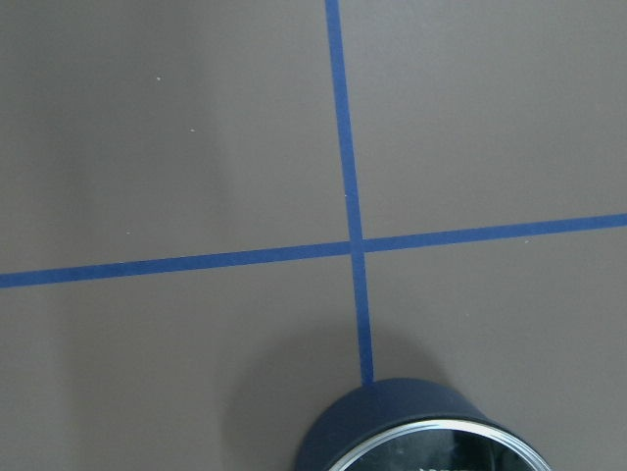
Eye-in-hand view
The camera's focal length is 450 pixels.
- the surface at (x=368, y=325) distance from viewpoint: 34.5 cm
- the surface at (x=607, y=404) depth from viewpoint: 36.3 cm
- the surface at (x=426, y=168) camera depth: 34.5 cm
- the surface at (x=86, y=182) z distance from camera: 32.4 cm
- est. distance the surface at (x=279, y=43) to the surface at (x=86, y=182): 17.1 cm
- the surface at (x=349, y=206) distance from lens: 34.1 cm
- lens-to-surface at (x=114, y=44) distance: 32.3 cm
